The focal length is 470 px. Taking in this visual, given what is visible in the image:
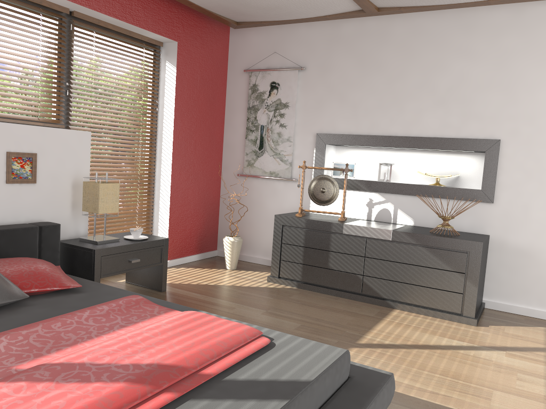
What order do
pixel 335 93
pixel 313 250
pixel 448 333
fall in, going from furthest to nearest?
pixel 335 93 > pixel 313 250 > pixel 448 333

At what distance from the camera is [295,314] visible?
3.37 m

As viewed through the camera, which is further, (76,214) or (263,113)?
(263,113)

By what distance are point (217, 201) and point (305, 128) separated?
1.27 metres

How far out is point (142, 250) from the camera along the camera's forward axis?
3.46 metres

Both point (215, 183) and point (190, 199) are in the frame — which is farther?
point (215, 183)

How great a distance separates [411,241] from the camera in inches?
142

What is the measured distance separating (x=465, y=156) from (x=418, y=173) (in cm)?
43

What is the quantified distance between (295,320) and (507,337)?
1437 mm

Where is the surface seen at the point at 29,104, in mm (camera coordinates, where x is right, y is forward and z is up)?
(-1720, 3334, 709)

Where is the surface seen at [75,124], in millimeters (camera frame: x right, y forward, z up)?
(-1535, 3675, 620)

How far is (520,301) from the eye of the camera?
12.3 ft

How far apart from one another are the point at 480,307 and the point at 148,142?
3.21 metres

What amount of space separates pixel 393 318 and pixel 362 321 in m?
0.27

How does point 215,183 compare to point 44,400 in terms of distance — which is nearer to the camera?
point 44,400

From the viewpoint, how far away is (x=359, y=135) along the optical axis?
4.32 m

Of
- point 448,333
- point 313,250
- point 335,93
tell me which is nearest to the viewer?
point 448,333

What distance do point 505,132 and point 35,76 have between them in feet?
11.8

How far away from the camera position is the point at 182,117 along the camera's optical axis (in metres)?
4.49

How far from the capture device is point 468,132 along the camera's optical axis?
12.7 feet

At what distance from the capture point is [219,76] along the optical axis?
16.1 feet

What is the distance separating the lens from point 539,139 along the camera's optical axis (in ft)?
11.9

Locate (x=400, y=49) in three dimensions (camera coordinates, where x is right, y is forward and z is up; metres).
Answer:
(1.11, 4.12, 1.36)
